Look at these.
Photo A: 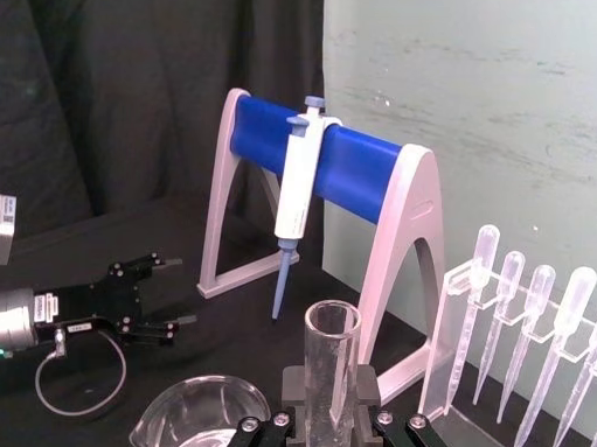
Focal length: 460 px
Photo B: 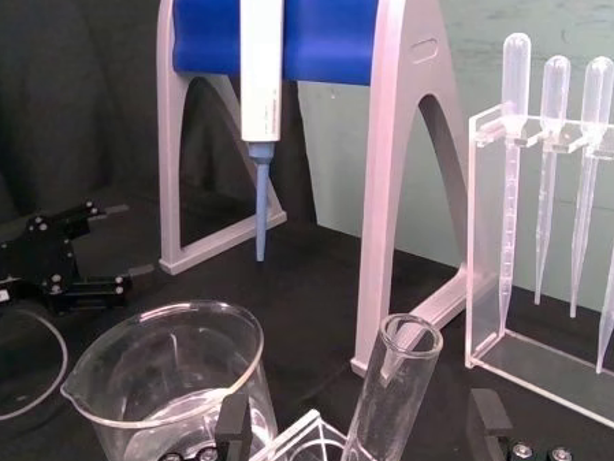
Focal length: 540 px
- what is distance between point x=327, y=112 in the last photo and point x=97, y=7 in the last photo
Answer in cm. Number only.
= 40.3
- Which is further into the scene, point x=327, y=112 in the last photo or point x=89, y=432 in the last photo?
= point x=327, y=112 in the last photo
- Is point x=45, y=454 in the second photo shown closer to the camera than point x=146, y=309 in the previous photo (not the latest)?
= Yep.
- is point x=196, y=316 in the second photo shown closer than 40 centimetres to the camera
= Yep.
